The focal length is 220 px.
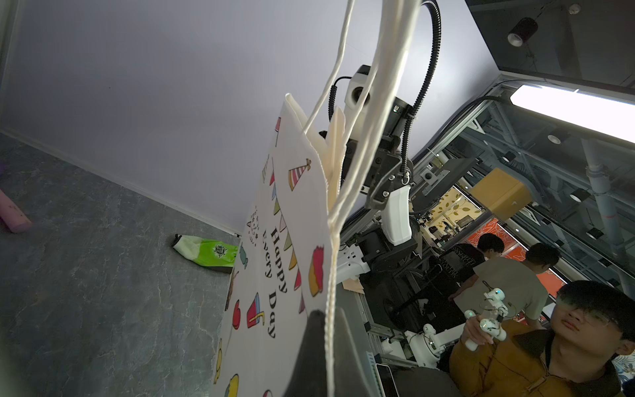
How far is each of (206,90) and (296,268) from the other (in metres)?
0.60

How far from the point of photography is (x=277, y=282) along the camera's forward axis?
0.12 m

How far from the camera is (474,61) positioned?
2.189 ft

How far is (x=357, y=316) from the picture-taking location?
3.050ft

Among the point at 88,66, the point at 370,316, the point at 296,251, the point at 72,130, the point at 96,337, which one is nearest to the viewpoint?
the point at 296,251

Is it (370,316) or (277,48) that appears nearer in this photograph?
(277,48)

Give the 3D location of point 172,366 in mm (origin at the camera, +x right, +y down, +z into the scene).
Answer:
(-284, 306, 426)

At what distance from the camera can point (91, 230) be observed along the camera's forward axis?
1.597 feet

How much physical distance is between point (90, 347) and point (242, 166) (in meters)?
0.47

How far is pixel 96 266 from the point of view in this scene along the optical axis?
449 millimetres

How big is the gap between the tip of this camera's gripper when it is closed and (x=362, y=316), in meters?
0.98

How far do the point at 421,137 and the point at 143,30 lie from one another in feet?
2.65

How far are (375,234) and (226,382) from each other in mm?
465

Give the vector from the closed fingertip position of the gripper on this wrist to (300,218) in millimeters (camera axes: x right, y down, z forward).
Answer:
(-10, -39, 24)

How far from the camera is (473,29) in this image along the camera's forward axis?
24.49 inches

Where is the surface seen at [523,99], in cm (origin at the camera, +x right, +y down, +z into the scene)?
(54.8, -24.3, 59.9)

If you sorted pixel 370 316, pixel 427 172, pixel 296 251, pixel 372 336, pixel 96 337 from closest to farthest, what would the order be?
pixel 296 251
pixel 96 337
pixel 427 172
pixel 372 336
pixel 370 316

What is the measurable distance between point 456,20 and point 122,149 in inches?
37.59

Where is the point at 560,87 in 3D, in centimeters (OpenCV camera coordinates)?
(59.1, -24.9, 54.6)

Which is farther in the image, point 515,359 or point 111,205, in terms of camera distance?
point 515,359

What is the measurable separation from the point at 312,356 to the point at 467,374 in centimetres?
116.1

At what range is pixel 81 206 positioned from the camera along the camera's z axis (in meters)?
0.51

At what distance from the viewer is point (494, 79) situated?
70.7 cm

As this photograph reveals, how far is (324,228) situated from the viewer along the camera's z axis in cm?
10.0

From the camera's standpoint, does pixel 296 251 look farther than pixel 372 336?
No

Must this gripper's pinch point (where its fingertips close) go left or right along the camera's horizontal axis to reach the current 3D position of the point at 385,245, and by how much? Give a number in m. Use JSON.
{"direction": "right", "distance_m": 0.157}

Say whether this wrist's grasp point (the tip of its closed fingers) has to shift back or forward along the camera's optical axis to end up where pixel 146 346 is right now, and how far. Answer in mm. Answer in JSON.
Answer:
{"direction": "forward", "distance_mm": 324}
